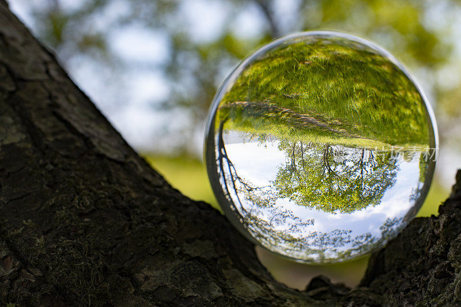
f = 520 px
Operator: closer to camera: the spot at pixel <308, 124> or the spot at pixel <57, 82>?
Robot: The spot at pixel <308, 124>
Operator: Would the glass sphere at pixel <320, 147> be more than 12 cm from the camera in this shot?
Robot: Yes
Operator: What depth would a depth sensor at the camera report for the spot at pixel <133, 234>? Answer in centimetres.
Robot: Roughly 18.6 cm
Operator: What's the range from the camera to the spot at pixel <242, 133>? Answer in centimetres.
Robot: Roughly 18.1 cm
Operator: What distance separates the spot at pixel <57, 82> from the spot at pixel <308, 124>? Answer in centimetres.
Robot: Roughly 10.7 cm
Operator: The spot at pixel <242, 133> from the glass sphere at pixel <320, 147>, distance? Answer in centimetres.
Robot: Roughly 2.7 cm
